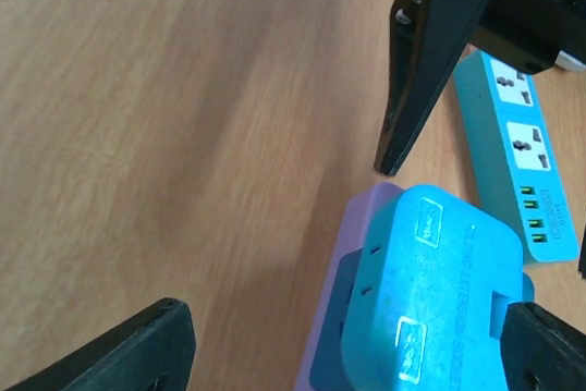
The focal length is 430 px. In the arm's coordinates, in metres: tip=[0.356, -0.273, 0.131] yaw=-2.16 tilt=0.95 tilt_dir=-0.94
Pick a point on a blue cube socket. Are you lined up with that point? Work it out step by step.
Blue cube socket: at (439, 279)
Where the gripper would land if lowered vertically: (234, 342)
Offset right in the picture ≈ 0.035 m
Offset up in the picture ≈ 0.015 m
Picture right, in the arm's axes = (cos(yaw), sin(yaw)) = (cos(-2.16), sin(-2.16)) = (-0.556, -0.831)
Picture up, in the arm's axes = (-sin(yaw), cos(yaw)) = (0.831, -0.556)
Move = offset right * picture right + offset up * picture up = 0.035 * (-0.556, -0.831) + 0.015 * (0.831, -0.556) = (-0.007, -0.037) m
Target = tip + move = (0.356, -0.273) + (-0.007, -0.037) = (0.349, -0.310) m
Length of the move = sqrt((-0.007)^2 + (-0.037)^2) = 0.038 m
Lined up (within 0.02 m)? 0.038 >= 0.02, so no
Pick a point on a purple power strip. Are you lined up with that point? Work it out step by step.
Purple power strip: at (362, 206)
Where the gripper would land if lowered vertically: (234, 342)
Offset right in the picture ≈ 0.054 m
Offset up in the picture ≈ 0.069 m
Picture right, in the arm's axes = (cos(yaw), sin(yaw)) = (cos(-2.16), sin(-2.16)) = (-0.556, -0.831)
Picture up, in the arm's axes = (-sin(yaw), cos(yaw)) = (0.831, -0.556)
Move = offset right * picture right + offset up * picture up = 0.054 * (-0.556, -0.831) + 0.069 * (0.831, -0.556) = (0.027, -0.083) m
Target = tip + move = (0.356, -0.273) + (0.027, -0.083) = (0.383, -0.356) m
Length of the move = sqrt(0.027^2 + (-0.083)^2) = 0.087 m
Lined up (within 0.02 m)? 0.087 >= 0.02, so no
